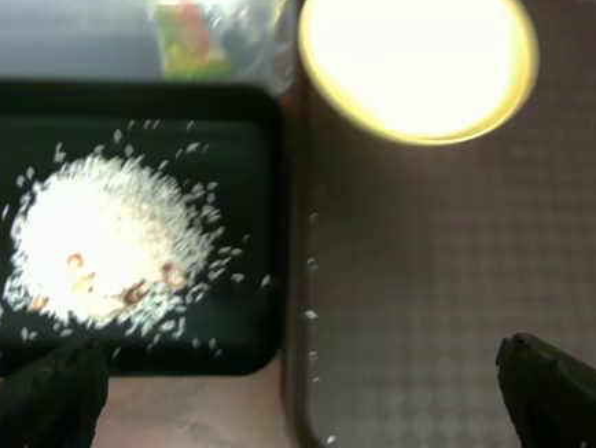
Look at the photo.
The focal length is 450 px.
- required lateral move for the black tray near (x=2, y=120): left
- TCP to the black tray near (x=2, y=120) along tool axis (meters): 0.245
